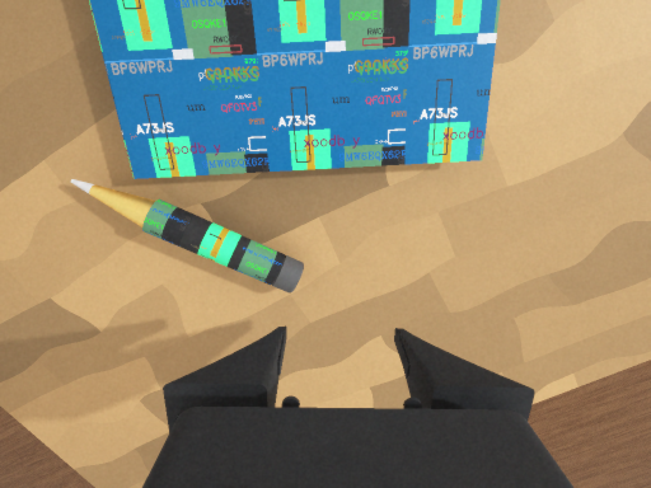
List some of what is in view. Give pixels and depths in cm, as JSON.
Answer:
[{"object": "marker", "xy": [202, 237], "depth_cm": 17.7}]

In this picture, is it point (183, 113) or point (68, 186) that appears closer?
point (183, 113)

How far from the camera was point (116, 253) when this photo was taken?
0.652ft

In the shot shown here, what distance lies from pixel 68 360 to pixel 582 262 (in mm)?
326

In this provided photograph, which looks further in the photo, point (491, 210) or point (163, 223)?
point (491, 210)

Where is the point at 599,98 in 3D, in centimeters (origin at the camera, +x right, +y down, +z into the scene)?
(13.7, -7.3, 17.4)

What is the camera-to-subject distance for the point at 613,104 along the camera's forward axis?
0.176 m

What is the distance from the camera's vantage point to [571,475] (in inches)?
57.38

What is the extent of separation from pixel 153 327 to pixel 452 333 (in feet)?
0.619

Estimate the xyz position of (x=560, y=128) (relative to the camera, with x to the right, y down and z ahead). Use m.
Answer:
(0.120, -0.059, 0.179)

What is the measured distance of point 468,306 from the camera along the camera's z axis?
0.217 metres

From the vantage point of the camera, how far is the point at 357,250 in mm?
201

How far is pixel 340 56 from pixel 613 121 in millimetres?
144

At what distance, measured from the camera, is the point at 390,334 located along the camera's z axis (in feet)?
0.733

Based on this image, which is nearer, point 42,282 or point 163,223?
point 163,223

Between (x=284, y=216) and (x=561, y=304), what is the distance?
0.590 feet

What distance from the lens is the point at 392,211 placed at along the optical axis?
0.193 meters

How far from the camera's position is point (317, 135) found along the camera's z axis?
16.4 centimetres
